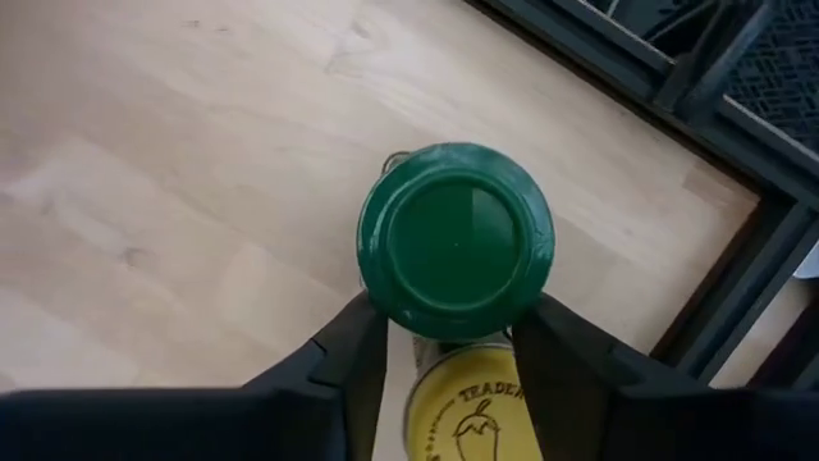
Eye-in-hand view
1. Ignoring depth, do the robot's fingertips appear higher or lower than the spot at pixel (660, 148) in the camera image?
Lower
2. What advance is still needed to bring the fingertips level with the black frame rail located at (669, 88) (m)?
Roughly 0.098 m
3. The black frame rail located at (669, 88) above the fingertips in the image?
Yes
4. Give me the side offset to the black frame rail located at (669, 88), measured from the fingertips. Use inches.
4.1 in to the right
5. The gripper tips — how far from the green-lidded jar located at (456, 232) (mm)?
Roughly 29 mm
